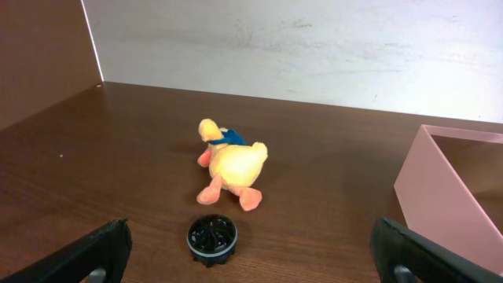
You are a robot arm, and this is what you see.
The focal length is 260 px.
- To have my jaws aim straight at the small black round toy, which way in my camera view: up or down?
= down
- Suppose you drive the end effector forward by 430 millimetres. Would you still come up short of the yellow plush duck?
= no
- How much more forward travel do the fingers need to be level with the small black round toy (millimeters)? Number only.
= 119
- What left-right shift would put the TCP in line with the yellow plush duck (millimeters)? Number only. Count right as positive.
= -24
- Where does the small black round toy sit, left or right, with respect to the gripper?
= left
